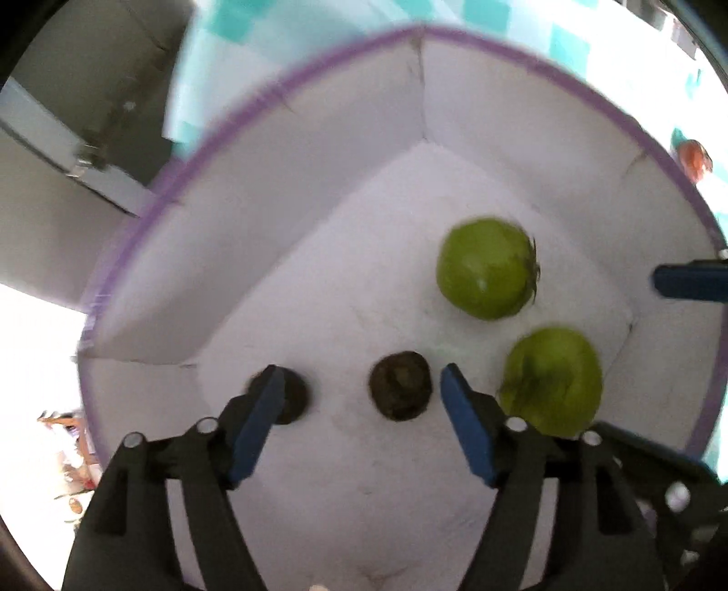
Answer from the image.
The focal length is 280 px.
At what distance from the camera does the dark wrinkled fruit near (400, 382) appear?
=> 14.4 centimetres.
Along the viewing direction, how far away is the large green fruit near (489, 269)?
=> 12.7 centimetres.
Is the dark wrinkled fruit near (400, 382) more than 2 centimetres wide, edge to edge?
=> Yep.
